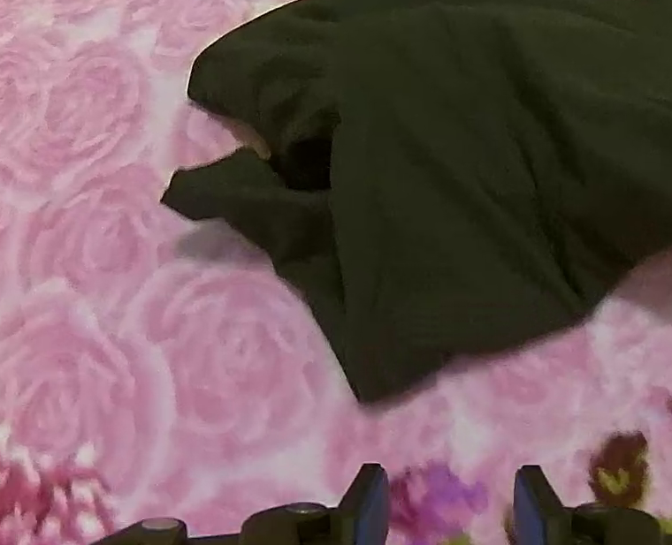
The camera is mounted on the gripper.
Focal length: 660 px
### How far does the camera sit from the spot at pixel [225, 185]? (Unit: centimeters)
38.0 centimetres

### What's the distance between the spot at pixel [388, 442] and the spot at pixel [121, 495]? (Unit: centimeters)
16.2 centimetres

### Looking at this photo, is the spot at pixel [631, 29] farther from the camera than the spot at pixel [388, 442]?
yes

